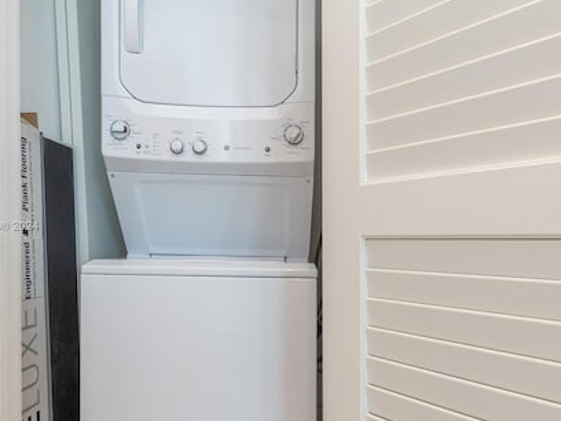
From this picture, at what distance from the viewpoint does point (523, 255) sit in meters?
0.66

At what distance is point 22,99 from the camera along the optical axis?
1.38 meters

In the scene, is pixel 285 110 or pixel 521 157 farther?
pixel 285 110

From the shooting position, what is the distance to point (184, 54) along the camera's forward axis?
1.47 meters

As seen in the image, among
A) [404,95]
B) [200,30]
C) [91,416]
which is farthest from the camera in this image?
[200,30]

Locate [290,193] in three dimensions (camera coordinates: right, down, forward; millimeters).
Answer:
(34, -52, 1518)

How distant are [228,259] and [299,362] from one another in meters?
0.41

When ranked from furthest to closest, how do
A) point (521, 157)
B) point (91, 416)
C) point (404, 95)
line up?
point (91, 416)
point (404, 95)
point (521, 157)

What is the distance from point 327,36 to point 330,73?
81mm

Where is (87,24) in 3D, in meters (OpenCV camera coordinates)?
(-0.64, -0.62, 1.67)

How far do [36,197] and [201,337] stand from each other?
0.60 m

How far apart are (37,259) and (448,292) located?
1.11 m

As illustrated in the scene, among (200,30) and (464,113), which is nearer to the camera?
(464,113)

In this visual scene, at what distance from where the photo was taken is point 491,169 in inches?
27.1

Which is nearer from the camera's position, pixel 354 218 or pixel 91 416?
pixel 354 218

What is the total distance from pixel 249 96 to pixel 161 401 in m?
0.88

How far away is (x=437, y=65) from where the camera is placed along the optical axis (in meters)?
0.78

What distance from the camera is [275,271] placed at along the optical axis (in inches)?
49.8

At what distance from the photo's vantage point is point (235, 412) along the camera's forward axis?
1233 mm

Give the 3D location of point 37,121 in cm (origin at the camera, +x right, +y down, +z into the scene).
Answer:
(-69, -25, 143)

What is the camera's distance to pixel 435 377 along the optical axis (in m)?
0.76

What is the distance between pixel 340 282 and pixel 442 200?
28 cm

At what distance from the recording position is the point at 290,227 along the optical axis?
61.4 inches
